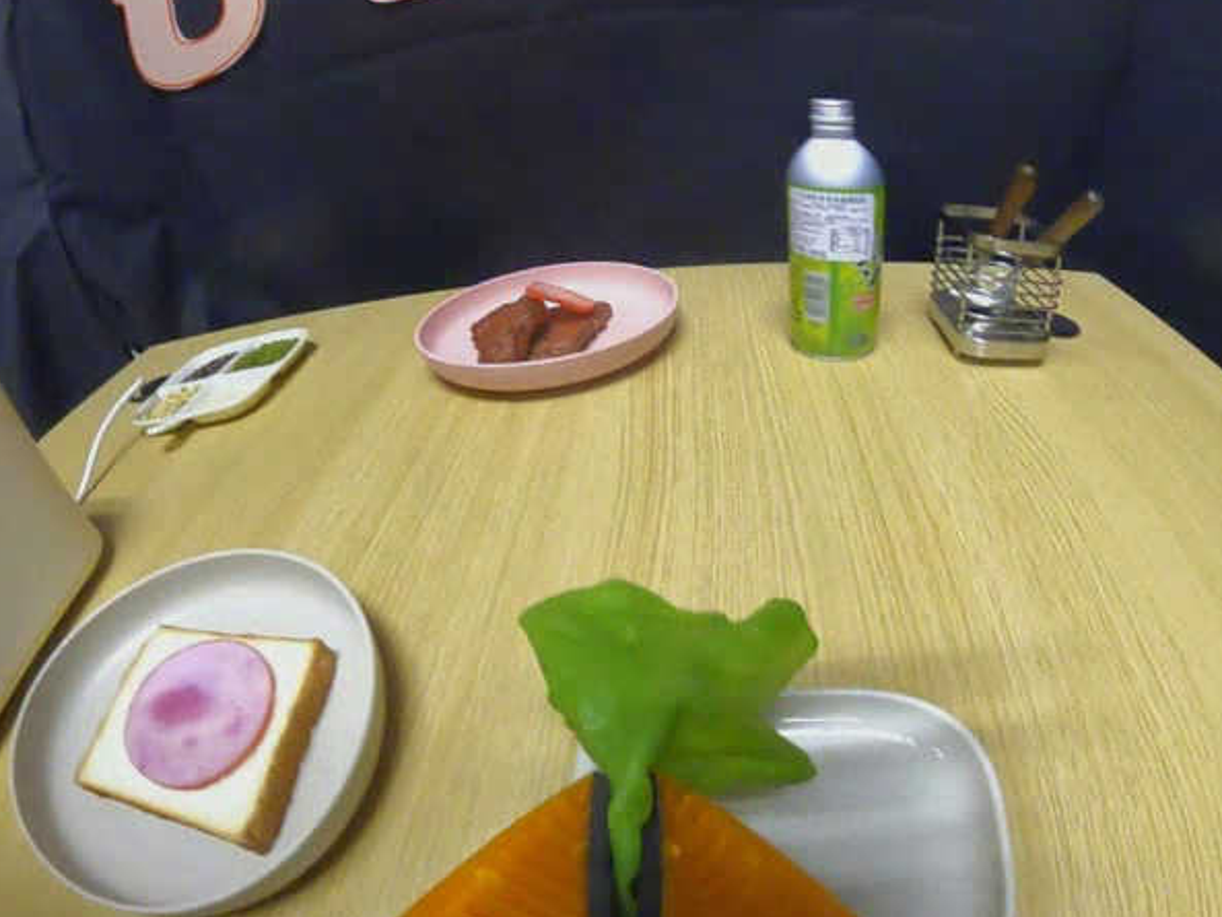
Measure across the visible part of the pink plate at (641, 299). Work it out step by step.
Real span ≈ 20.1 cm
Edges: (421, 352), (676, 301)
Span in the image = √((676 − 421)² + (352 − 301)²) = 260 px
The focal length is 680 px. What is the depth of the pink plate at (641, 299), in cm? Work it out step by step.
Depth = focal length × real span ÷ span in the image = 680 × 20.1 ÷ 260 = 52.6 cm
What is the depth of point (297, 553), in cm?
33.3
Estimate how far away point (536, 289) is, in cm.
48.7
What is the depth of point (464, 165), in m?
0.634
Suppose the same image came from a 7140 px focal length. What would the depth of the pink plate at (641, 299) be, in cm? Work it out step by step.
Depth = focal length × real span ÷ span in the image = 7140 × 20.1 ÷ 260 = 552.0 cm
